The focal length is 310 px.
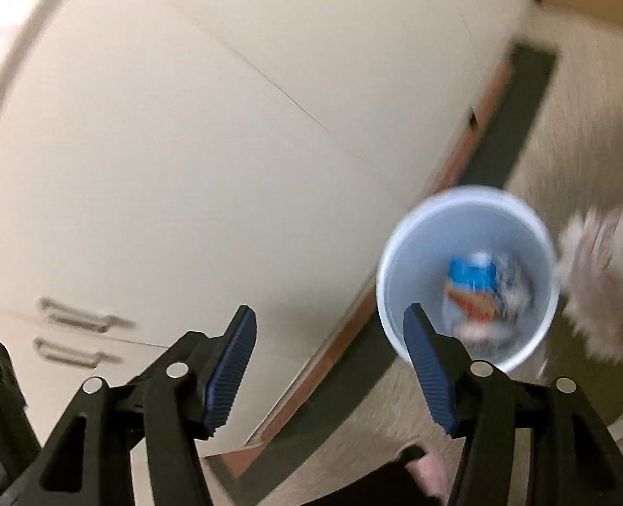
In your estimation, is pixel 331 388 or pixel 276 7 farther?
pixel 331 388

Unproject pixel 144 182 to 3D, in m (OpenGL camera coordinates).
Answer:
(-0.173, 0.070, -0.278)

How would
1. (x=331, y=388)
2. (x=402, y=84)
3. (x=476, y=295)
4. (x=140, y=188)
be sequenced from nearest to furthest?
(x=140, y=188), (x=402, y=84), (x=476, y=295), (x=331, y=388)

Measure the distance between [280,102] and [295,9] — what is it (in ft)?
0.377

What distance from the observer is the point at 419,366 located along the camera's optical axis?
0.093 m

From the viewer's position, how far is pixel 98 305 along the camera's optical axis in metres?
0.305

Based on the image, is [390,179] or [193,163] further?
[390,179]

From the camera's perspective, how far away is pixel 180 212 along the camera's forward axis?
322 millimetres

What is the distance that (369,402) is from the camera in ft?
2.044

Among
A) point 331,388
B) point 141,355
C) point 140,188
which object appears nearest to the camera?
point 140,188

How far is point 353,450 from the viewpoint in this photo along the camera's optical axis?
0.613 m

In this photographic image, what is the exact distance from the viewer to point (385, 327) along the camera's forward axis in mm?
394

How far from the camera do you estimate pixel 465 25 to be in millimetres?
428

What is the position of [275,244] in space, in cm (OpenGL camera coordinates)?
(-5.2, 1.2, -43.7)

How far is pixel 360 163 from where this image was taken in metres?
0.456

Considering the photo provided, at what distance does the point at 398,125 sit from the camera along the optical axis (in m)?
0.464

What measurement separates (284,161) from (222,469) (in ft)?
3.446

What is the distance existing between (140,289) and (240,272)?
0.143 meters

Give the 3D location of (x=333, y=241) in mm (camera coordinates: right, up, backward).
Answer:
(37, 20, -513)

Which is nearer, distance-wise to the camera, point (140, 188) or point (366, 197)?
point (140, 188)

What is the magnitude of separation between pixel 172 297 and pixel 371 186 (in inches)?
13.98

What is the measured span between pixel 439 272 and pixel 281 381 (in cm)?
42.0

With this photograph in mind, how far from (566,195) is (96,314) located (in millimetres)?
820
